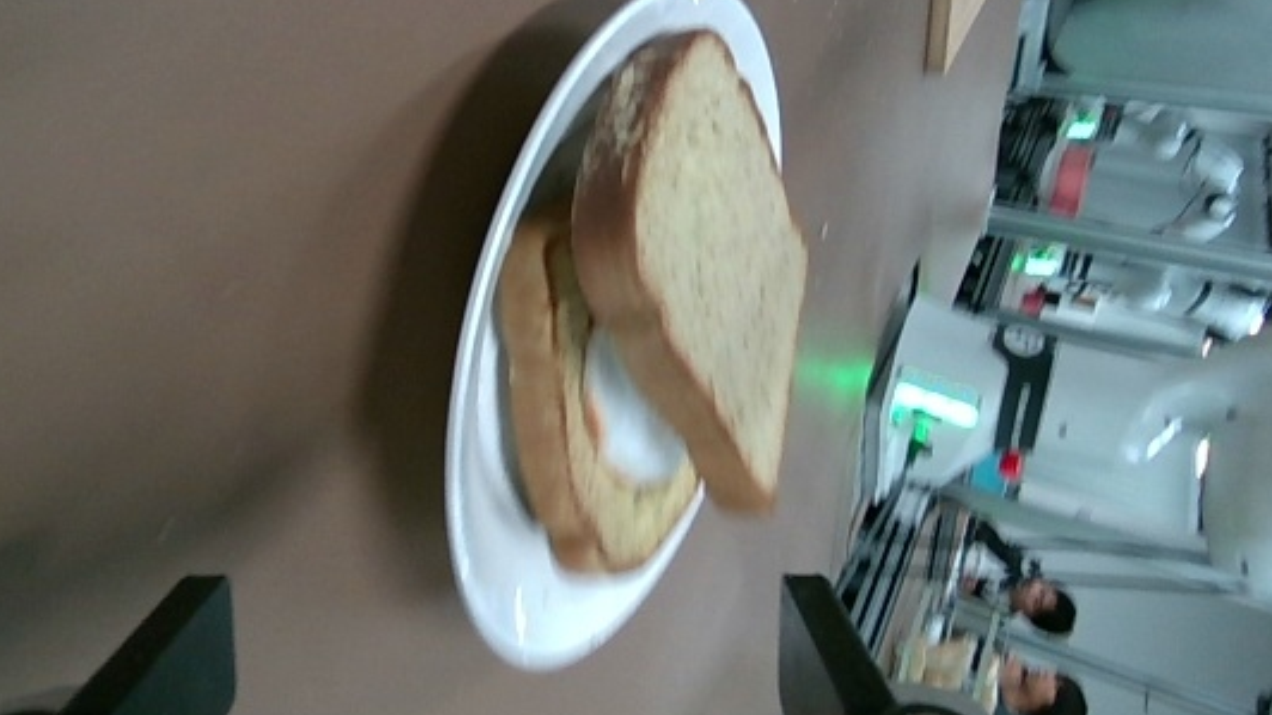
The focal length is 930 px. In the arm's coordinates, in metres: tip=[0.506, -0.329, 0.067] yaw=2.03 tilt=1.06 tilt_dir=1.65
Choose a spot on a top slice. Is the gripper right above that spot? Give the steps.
Top slice: at (689, 245)
Spot straight below the gripper: (224, 465)
Error right in the image ≈ 0.121 m
Error up in the image ≈ 0.017 m
Image right, in the arm's axes = (cos(yaw), sin(yaw)) = (cos(2.03), sin(2.03)) = (-0.443, 0.896)
Image up, in the arm's axes = (-sin(yaw), cos(yaw)) = (-0.896, -0.443)
Move = error right × image right + error up × image up = 0.121 × (-0.443, 0.896) + 0.017 × (-0.896, -0.443) = (-0.069, 0.101) m
Target = tip + move = (0.506, -0.329) + (-0.069, 0.101) = (0.437, -0.228) m
Distance to move = √((-0.069)² + 0.101²) = 0.122 m
Lined up (within 0.02 m)? 0.122 ≥ 0.02, so no
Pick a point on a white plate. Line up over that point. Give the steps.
White plate: at (541, 615)
Spot straight below the gripper: (224, 465)
Error right in the image ≈ 0.085 m
Error up in the image ≈ -0.107 m
Image right, in the arm's axes = (cos(yaw), sin(yaw)) = (cos(2.03), sin(2.03)) = (-0.443, 0.896)
Image up, in the arm's axes = (-sin(yaw), cos(yaw)) = (-0.896, -0.443)
Move = error right × image right + error up × image up = 0.085 × (-0.443, 0.896) + (-0.107) × (-0.896, -0.443) = (0.058, 0.124) m
Target = tip + move = (0.506, -0.329) + (0.058, 0.124) = (0.564, -0.205) m
Distance to move = √(0.058² + 0.124²) = 0.137 m
Lined up before moving (within 0.02 m)? 0.137 ≥ 0.02, so no
